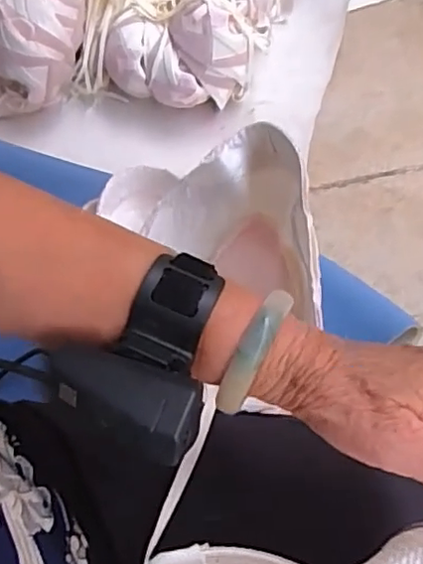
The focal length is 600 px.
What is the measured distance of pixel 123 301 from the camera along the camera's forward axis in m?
0.285

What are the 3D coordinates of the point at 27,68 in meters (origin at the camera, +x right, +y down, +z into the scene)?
(-0.300, -0.349, 0.939)

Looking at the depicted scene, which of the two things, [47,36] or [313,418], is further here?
[47,36]

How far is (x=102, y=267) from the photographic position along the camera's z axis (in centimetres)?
28.1

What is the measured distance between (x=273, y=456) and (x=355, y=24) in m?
1.075

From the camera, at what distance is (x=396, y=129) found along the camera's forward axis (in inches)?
42.49

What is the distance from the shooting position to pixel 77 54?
1.049 metres

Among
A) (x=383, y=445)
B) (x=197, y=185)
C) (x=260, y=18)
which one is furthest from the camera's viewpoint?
(x=260, y=18)

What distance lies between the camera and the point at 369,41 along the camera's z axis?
119.1 centimetres

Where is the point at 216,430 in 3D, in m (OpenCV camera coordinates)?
(0.003, 0.095, 0.403)

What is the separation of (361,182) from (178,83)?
1.153ft

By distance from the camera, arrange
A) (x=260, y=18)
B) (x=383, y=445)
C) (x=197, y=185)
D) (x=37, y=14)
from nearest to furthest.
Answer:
(x=383, y=445) < (x=197, y=185) < (x=37, y=14) < (x=260, y=18)

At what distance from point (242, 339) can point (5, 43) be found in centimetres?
84.8

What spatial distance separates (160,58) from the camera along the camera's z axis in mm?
976

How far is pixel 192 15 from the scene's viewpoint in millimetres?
923

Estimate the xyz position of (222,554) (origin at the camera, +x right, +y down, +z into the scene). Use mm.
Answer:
(5, 139, 325)

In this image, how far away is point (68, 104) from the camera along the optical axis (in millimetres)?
1079

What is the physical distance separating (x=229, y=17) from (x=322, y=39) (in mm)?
289

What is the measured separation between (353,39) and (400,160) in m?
0.320

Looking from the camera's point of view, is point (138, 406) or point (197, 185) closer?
point (138, 406)

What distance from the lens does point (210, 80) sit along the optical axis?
99.1 centimetres

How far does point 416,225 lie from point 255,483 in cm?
69.4
